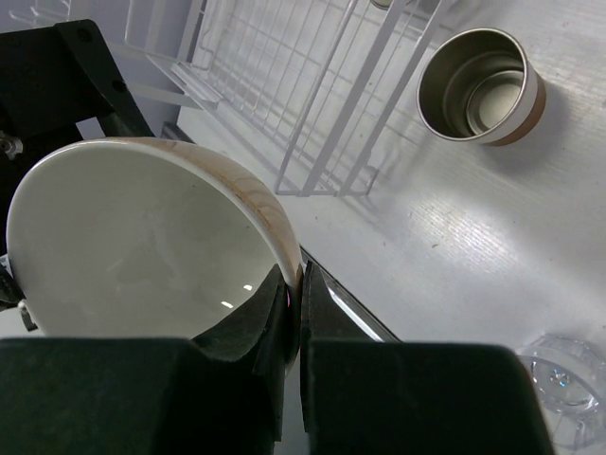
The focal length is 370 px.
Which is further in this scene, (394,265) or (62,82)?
(394,265)

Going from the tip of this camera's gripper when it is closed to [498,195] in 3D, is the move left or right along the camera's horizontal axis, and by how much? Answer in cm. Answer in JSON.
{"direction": "right", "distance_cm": 17.3}

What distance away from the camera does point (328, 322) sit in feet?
0.282

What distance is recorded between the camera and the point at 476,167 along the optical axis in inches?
13.42

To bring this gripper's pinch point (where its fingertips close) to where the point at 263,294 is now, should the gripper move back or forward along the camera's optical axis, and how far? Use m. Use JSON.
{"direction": "back", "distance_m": 0.043}

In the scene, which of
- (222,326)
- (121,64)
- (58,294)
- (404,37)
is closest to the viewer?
(222,326)

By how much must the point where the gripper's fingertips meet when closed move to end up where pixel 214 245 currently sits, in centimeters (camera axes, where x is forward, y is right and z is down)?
(2.5, -4.0, -0.9)

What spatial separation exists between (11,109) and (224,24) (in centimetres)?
48.4

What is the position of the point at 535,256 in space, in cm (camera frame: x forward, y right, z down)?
(31.1, 19.0, 2.6)

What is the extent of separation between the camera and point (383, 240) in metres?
0.414

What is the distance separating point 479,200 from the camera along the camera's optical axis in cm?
34.1

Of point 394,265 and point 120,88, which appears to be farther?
point 394,265

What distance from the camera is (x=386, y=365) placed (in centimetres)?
3.2

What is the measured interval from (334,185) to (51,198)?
34.8 cm

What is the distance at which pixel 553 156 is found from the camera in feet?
0.980

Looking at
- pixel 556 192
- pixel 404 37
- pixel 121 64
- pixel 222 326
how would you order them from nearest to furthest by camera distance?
pixel 222 326 → pixel 556 192 → pixel 404 37 → pixel 121 64

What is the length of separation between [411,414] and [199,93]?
55.7 centimetres

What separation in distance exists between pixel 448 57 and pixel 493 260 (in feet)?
0.586

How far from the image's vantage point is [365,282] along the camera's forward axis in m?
0.433

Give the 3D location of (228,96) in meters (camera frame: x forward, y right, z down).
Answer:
(0.602, -0.133, -0.210)

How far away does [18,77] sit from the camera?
0.191 meters

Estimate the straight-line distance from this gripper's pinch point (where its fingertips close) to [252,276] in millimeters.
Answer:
32

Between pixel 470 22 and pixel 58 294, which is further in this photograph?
pixel 470 22

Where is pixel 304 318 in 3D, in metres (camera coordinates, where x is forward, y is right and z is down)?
(0.090, -0.001, 0.022)

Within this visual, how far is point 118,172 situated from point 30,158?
11.2 cm

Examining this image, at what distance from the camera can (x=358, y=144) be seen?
0.432 m

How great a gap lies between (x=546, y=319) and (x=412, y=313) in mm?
125
